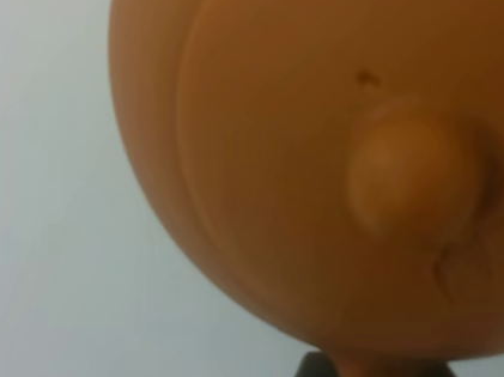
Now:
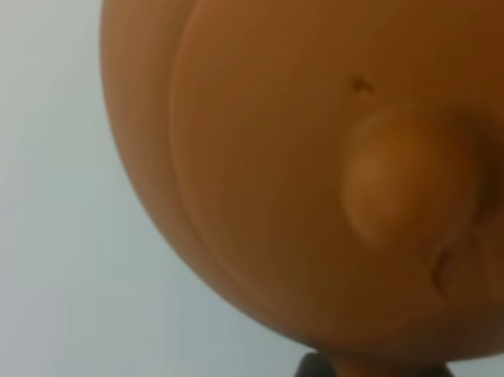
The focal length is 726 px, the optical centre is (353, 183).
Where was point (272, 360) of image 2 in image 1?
[69, 238]
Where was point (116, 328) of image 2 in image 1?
out of view
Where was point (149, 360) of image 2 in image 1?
out of view
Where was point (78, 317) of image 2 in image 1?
out of view
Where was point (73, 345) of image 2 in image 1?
out of view
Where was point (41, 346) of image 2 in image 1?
out of view
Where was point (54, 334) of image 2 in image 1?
out of view
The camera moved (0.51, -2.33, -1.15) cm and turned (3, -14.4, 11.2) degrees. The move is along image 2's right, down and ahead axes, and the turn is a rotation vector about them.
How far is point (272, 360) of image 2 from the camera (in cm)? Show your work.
Match in image 1: (69, 238)
Lens distortion: small
With the camera's turn undone = (69, 238) rotated by (-3, 14.4, -11.2) degrees = (281, 306)
Parallax in y = 306 - 360 = -54 px
Pixels from centre = 306 - 183 = 123 px
Depth = (focal length * move down - pixels from centre * move ahead) / parallax = (726 * (-2.33) - 123 * (-1.15)) / (-54) = (-1691.58 - (-141.45)) / (-54) = -1550.13 / (-54) = 28.7 cm
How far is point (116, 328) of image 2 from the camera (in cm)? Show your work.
Match in image 1: out of view, so can't triangulate
Depth: about 29.0 cm
